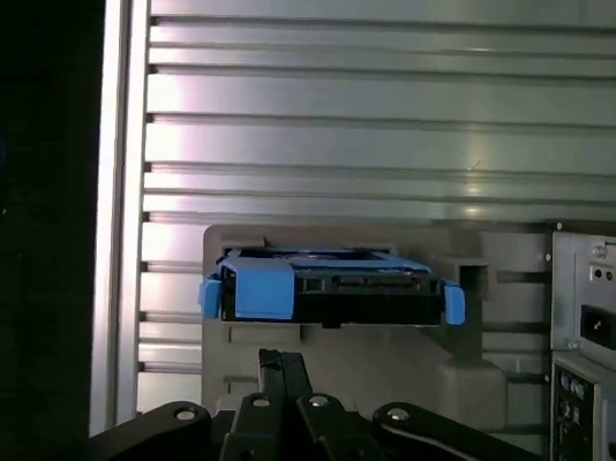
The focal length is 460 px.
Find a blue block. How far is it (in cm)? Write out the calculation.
Pixel: (455, 310)
Edge pixels: (453, 282), (455, 325)
Apparent span = √((455 - 453)² + (325 - 282)²) = 43 px
Actual span ≈ 1.8 cm
Depth = focal length × actual span / apparent span = 460 × 1.8 / 43 = 19.3 cm
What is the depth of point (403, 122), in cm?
36.5
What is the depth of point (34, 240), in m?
1.160
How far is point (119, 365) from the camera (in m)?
0.361
